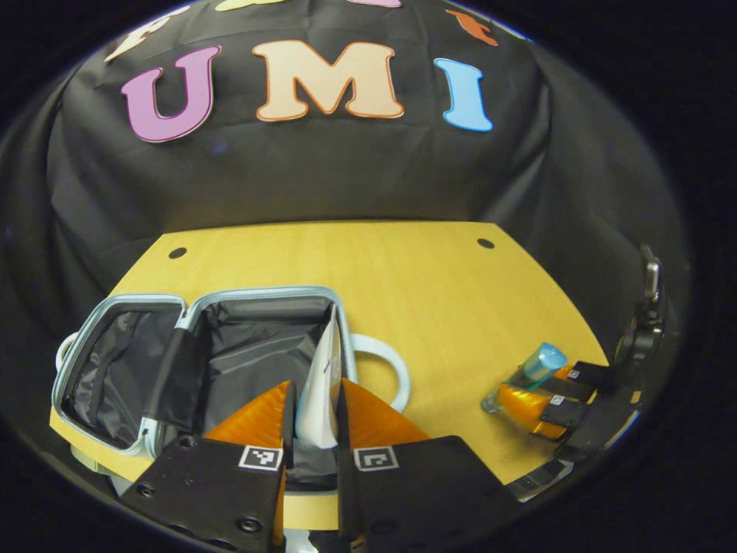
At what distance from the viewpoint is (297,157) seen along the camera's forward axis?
0.52m

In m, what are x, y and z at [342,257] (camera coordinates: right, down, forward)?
(-0.057, -0.048, 0.548)

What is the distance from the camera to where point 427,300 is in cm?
45.6

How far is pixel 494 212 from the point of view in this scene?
0.74 meters

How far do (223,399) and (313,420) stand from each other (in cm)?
26.0

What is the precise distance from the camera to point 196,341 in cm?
26.9

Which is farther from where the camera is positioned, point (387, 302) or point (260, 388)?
point (387, 302)

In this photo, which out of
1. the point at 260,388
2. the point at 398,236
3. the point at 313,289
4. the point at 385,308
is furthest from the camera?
the point at 398,236

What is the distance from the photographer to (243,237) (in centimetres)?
59.3

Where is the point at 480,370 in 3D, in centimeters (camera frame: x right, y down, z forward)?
(18.6, 16.4, 33.7)

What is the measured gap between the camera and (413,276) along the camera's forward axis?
511 millimetres

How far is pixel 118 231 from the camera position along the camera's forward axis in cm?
48.4

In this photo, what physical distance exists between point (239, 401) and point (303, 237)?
0.47 meters

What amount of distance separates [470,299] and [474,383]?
0.663ft

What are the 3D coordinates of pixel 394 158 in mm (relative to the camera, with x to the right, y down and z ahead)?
(82, -343, 569)

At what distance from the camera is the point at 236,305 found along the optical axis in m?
0.33

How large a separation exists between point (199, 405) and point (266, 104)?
671 mm

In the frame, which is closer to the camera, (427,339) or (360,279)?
(427,339)

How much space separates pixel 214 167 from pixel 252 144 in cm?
12.3

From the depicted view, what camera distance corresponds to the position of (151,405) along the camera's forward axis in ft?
0.50

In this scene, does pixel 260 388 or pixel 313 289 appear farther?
pixel 313 289

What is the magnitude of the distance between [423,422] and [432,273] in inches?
13.57

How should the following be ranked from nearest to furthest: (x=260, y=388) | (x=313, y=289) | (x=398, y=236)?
(x=260, y=388) → (x=313, y=289) → (x=398, y=236)
